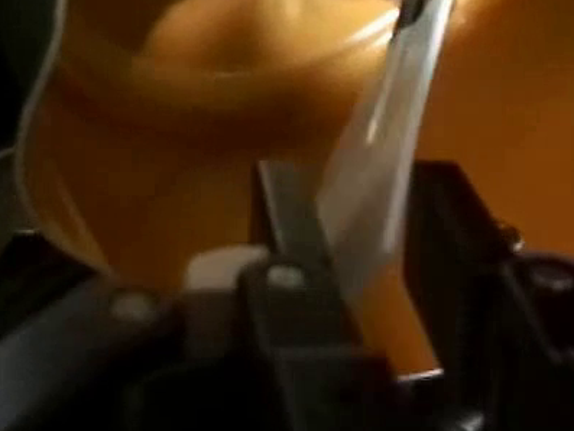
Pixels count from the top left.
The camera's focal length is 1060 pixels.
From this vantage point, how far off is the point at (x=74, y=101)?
33 cm
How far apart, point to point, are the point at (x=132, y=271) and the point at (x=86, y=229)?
2 cm
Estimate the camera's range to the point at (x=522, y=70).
37 cm
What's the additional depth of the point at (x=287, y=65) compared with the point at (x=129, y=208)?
9 cm
